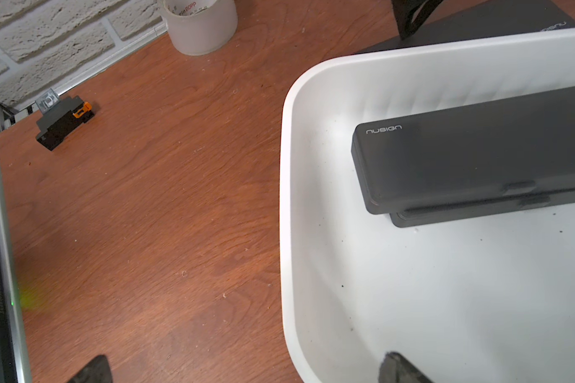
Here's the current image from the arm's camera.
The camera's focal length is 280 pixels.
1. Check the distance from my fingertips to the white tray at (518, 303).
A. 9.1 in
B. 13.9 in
A
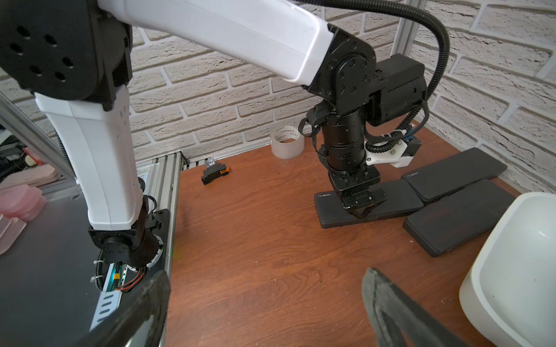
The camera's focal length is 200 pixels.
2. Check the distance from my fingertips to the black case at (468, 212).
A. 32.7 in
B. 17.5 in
B
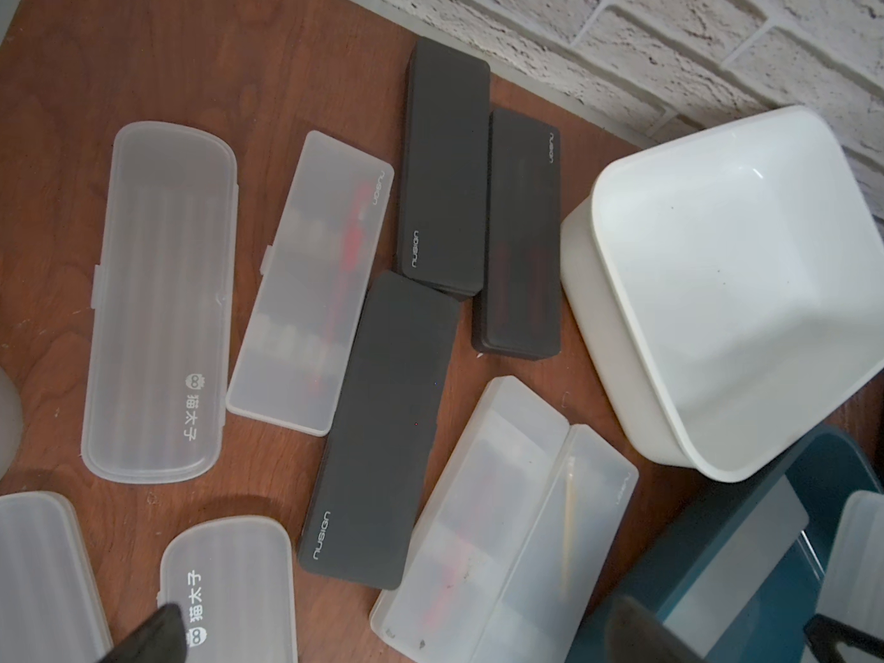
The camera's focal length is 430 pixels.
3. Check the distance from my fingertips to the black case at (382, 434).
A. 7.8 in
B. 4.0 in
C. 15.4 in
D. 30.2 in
A
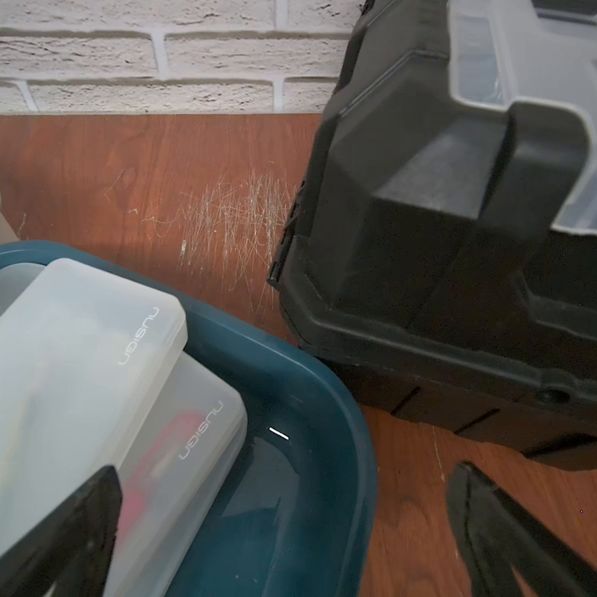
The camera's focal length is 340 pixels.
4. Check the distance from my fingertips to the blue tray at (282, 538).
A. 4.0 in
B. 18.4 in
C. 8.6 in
A
